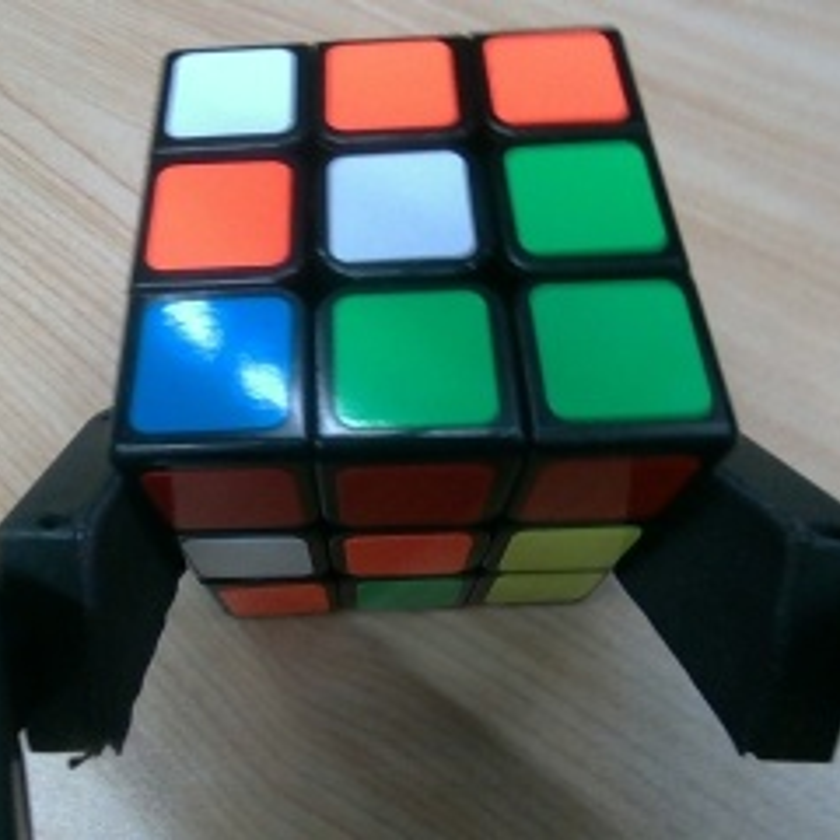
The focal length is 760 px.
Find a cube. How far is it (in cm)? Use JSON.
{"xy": [425, 411], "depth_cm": 6.5}
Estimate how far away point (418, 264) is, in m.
0.071
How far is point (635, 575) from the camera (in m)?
0.087
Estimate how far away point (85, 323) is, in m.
0.144
